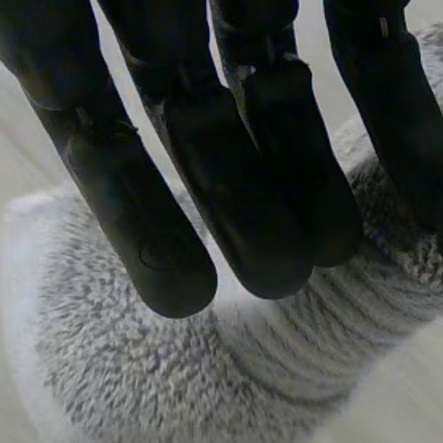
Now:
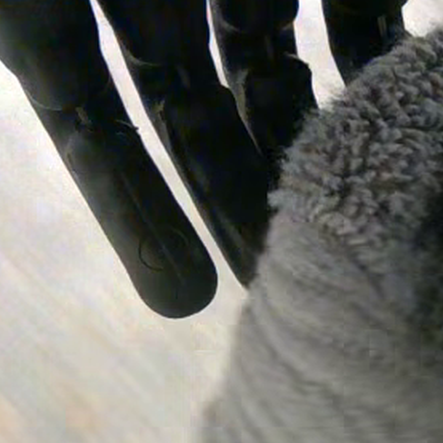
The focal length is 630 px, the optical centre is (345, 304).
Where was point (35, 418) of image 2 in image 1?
out of view
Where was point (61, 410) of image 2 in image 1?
out of view
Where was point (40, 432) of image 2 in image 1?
out of view
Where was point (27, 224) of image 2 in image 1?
out of view
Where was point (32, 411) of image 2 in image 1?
out of view
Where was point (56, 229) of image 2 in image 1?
out of view
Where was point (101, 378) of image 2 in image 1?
out of view
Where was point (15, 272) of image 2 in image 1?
out of view
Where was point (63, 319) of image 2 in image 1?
out of view
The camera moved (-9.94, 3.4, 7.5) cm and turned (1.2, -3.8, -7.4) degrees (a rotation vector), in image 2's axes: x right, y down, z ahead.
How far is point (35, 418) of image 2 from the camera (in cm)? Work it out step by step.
Same point in image 1: out of view, so can't triangulate
Depth by eye: about 51.9 cm
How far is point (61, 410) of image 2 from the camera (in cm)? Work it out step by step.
Same point in image 1: out of view, so can't triangulate
Depth by eye: about 52.4 cm
